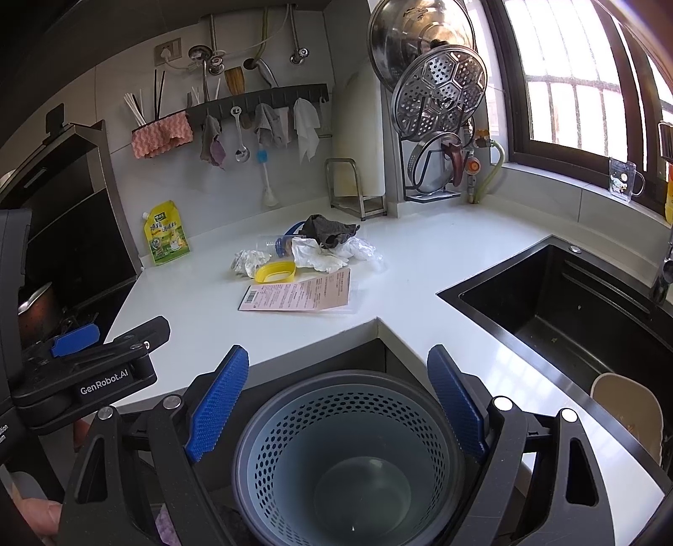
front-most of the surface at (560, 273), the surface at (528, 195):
the surface at (560, 273)
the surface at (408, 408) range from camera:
0.315 metres
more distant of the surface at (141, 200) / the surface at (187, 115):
the surface at (141, 200)
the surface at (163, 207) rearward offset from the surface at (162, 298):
0.164 metres
